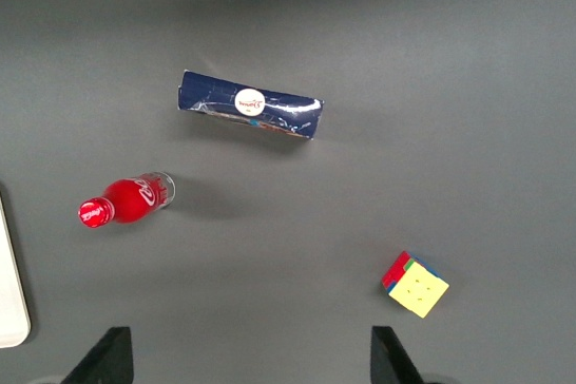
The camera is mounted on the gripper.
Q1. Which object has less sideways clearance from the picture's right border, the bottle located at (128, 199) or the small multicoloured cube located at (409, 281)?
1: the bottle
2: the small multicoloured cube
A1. 2

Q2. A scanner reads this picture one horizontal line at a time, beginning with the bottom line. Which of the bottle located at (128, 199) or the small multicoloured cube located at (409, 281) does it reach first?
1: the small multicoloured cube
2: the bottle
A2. 1

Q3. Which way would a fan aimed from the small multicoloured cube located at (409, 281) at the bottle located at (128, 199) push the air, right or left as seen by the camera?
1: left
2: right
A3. 1

